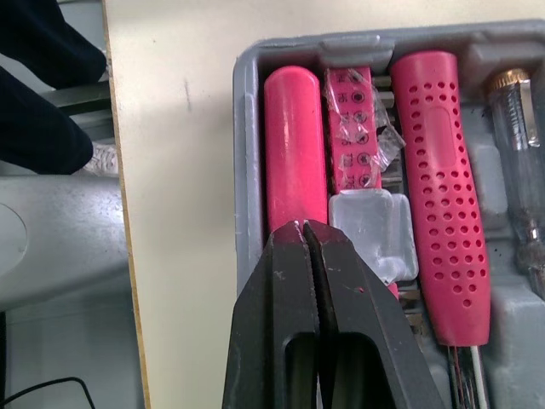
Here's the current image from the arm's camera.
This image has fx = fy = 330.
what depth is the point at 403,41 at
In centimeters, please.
Estimated at 10.8 cm.
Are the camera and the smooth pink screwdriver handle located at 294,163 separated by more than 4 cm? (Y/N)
Y
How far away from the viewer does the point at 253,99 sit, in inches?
About 4.3 in from the camera.
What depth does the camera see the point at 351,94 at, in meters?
Around 0.114 m.
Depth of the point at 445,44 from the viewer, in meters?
Its depth is about 0.109 m.
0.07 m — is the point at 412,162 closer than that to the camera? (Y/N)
N
